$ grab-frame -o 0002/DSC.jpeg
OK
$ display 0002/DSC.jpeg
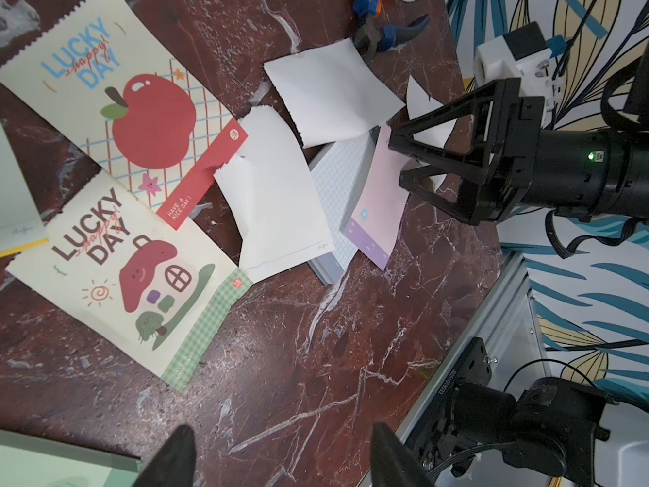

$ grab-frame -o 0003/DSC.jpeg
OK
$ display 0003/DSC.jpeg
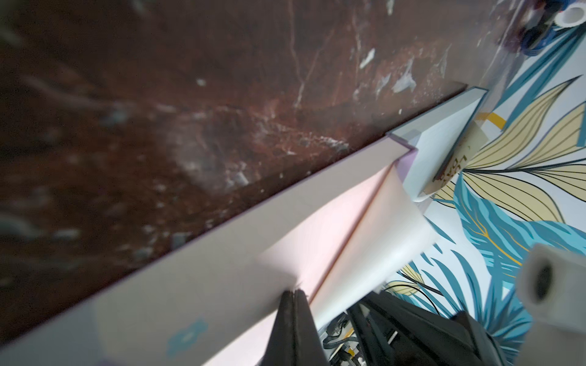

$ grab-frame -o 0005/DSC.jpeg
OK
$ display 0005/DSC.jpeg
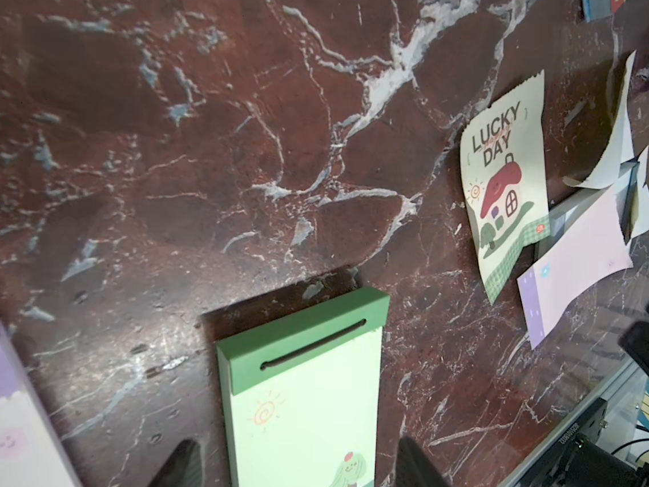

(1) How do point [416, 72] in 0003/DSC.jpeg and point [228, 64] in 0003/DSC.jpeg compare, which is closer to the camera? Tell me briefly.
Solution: Point [228, 64] in 0003/DSC.jpeg, by the look of it.
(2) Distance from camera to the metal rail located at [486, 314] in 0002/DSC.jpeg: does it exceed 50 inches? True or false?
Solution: False.
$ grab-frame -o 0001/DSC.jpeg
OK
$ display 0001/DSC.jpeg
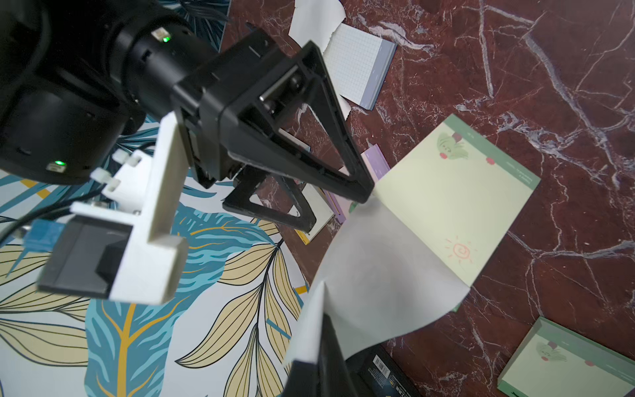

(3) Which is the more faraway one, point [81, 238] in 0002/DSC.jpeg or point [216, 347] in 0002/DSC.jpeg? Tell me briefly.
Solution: Point [216, 347] in 0002/DSC.jpeg, by depth.
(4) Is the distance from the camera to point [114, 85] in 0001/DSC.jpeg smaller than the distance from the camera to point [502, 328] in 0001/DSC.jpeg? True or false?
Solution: True.
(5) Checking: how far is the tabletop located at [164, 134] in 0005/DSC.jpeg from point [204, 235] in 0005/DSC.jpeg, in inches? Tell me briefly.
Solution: Close to 1.6 inches.
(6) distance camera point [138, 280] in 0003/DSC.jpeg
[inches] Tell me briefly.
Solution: Roughly 2.0 inches.
